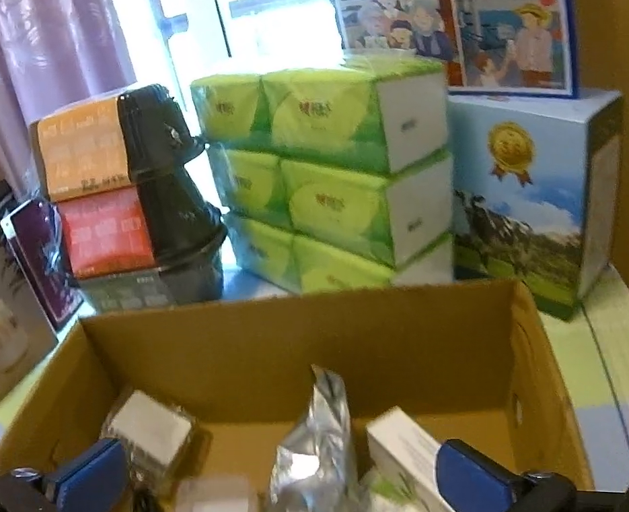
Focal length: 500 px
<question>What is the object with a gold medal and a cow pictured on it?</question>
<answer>A box</answer>
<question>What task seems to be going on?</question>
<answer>Packing or unpacking a cardboard box</answer>
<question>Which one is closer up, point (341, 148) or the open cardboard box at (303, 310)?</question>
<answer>open cardboard box at (303, 310)</answer>
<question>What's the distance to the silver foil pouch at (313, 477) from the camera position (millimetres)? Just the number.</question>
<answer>287</answer>
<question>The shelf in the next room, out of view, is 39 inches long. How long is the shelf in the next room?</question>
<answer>39 inches</answer>
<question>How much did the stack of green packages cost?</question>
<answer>Can't tell from the photo</answer>
